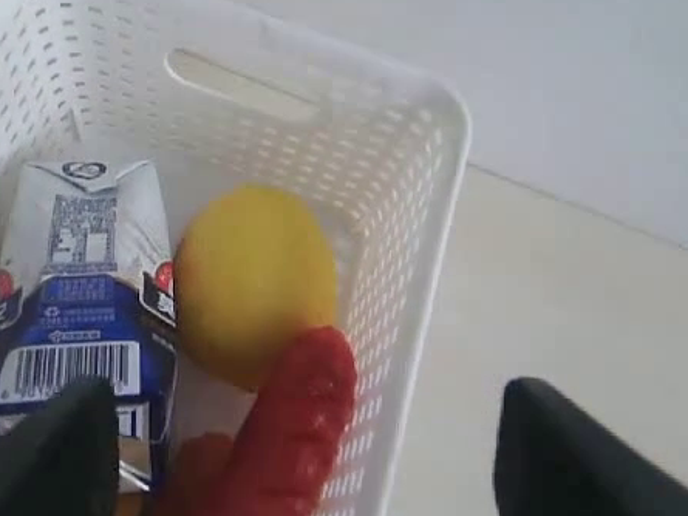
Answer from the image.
[request] In this photo, which way must the lemon travel vertically to reach the sausage: up or down? Answer in JSON.
[reply] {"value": "down"}
[request] Is the robot hand farther left than the lemon? Answer in JSON.
[reply] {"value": false}
[request] In the picture, does the sausage sit to the left or to the right of the jaws of the gripper? Answer in JSON.
[reply] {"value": "left"}
